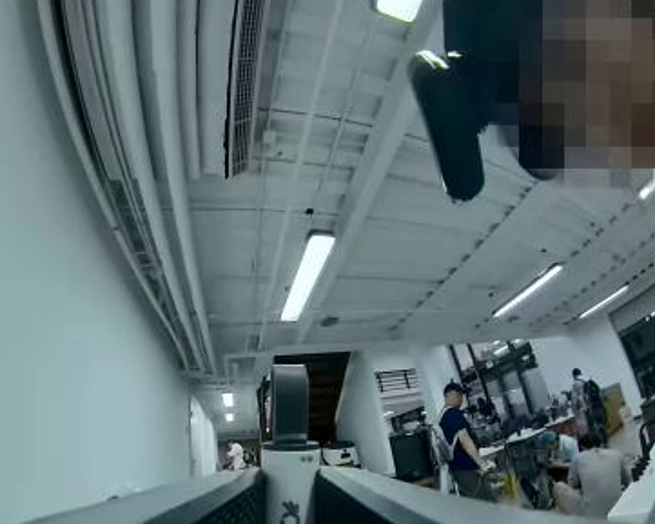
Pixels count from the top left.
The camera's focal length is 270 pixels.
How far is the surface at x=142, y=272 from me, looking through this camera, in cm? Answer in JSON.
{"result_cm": 171.2}

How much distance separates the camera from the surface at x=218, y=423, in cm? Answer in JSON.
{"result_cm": 401.9}

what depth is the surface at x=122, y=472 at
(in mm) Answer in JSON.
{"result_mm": 1072}

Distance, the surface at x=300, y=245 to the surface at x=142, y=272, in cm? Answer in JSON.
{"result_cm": 130.5}

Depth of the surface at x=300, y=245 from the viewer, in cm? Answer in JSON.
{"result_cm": 244.0}

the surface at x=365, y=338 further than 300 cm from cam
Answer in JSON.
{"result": true}

